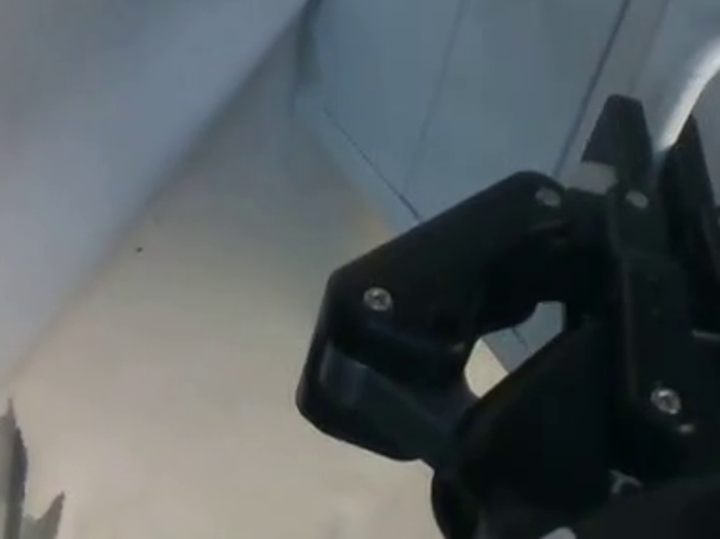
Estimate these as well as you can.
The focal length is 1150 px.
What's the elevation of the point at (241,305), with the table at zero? 0.0 in
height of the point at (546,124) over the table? 6.2 in
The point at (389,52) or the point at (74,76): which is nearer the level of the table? the point at (74,76)
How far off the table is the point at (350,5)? 1.0 in
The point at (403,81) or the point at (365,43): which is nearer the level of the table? the point at (365,43)
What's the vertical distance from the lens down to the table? 16.1 in
